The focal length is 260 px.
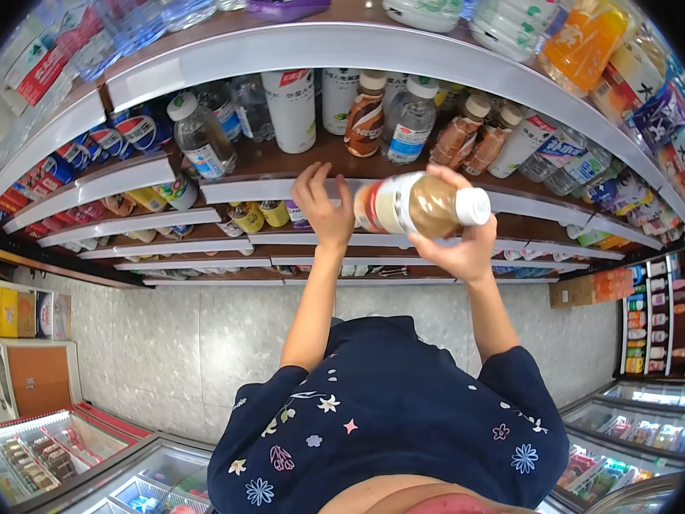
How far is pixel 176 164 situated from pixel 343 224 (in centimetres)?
27.5

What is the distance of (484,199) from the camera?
0.190 m

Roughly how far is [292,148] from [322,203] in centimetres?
12.5

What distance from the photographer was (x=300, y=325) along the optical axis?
1.311ft

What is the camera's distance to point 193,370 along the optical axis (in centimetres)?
142.8

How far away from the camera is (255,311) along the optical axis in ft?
4.907

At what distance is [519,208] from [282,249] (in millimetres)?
896

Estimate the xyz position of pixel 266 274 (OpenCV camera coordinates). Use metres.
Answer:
(-0.395, 0.086, 1.328)

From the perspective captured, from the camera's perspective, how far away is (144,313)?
1.491 meters

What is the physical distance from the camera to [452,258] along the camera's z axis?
24.9 centimetres

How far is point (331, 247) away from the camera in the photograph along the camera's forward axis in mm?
397

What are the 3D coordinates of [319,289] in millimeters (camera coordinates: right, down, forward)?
(-36, 51, 407)

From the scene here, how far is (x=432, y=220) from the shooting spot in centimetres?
22.6

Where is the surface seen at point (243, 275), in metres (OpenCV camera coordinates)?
(-0.564, 0.099, 1.419)

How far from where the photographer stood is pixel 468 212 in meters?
0.188

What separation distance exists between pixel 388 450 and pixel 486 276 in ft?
0.698
